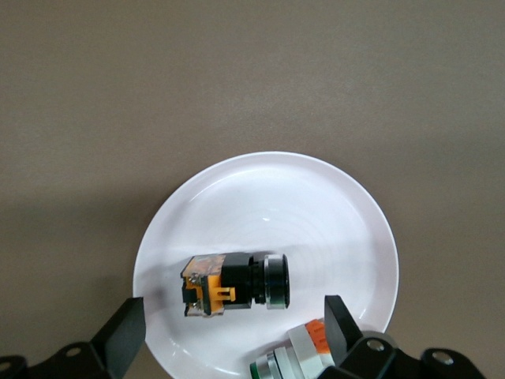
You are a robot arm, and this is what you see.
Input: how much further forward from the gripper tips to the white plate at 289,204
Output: 6.0 centimetres
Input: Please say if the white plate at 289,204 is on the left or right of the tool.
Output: right
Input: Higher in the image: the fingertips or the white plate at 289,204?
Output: the white plate at 289,204
